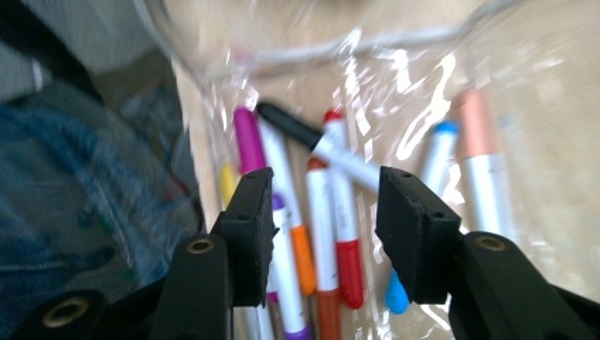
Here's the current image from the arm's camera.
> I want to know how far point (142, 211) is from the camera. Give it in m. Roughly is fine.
0.25 meters
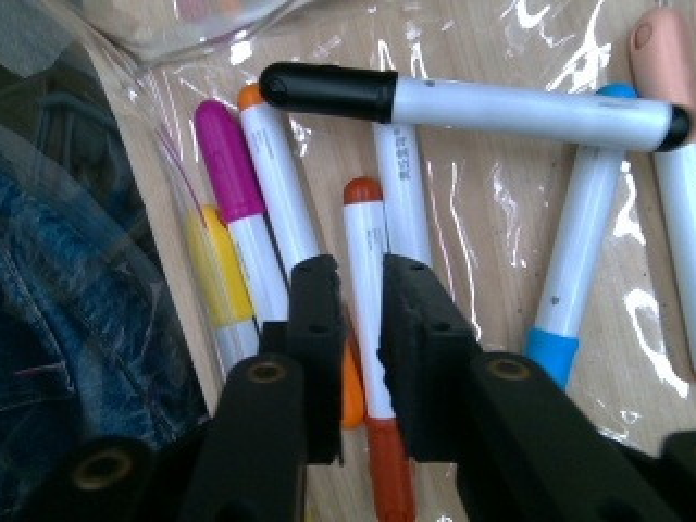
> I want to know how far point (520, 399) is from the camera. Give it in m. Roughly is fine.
0.07 meters
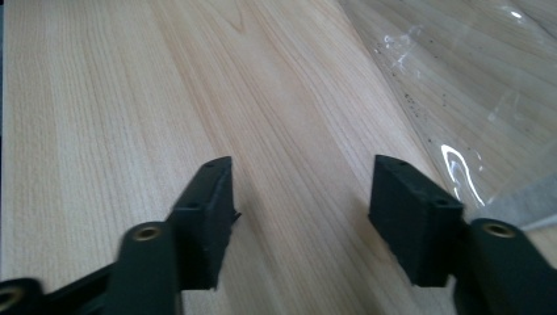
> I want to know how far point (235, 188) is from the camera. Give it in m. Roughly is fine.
0.11 meters
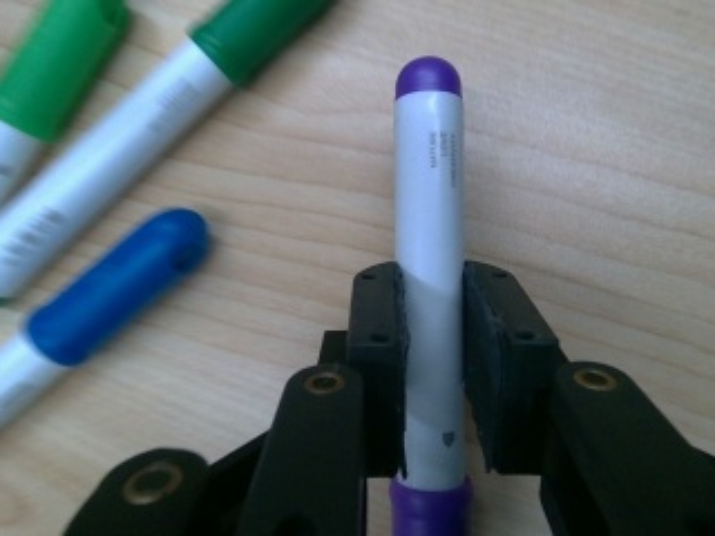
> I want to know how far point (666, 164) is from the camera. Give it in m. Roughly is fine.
0.12 meters
